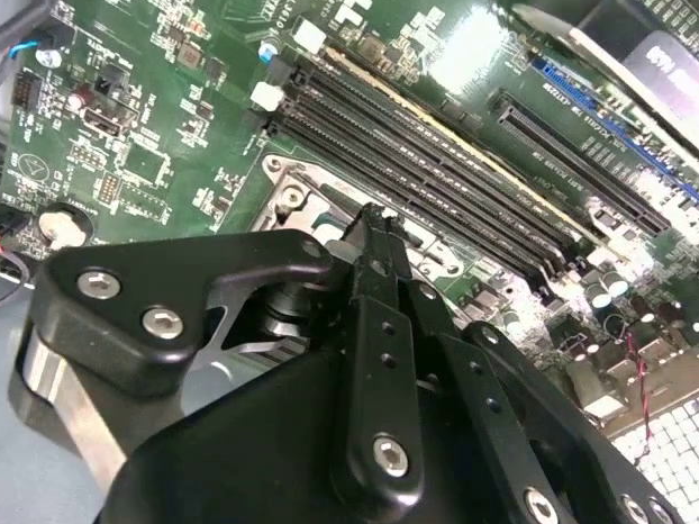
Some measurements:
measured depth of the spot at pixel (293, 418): 7 cm.
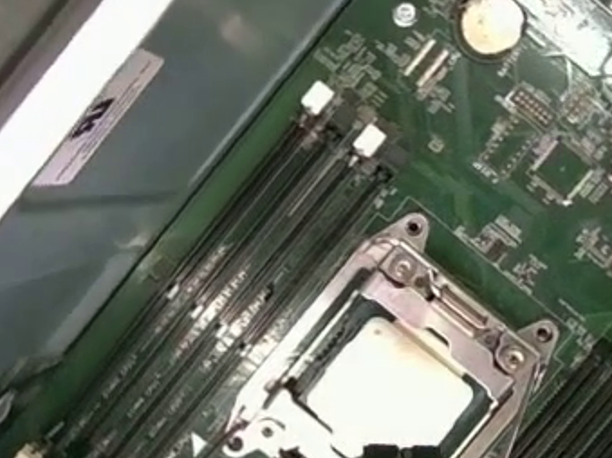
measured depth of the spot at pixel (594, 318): 23 cm.
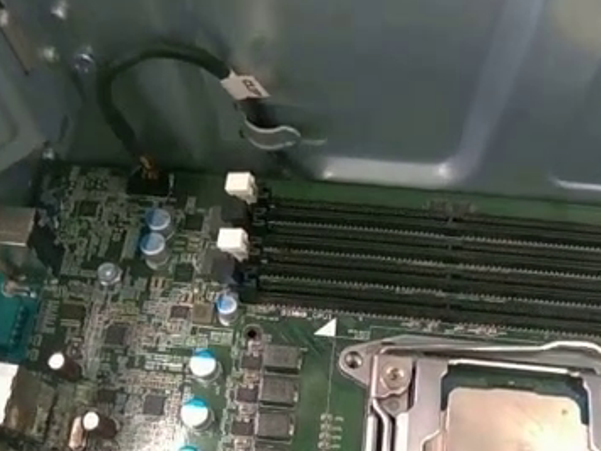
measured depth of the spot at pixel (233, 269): 20 cm.
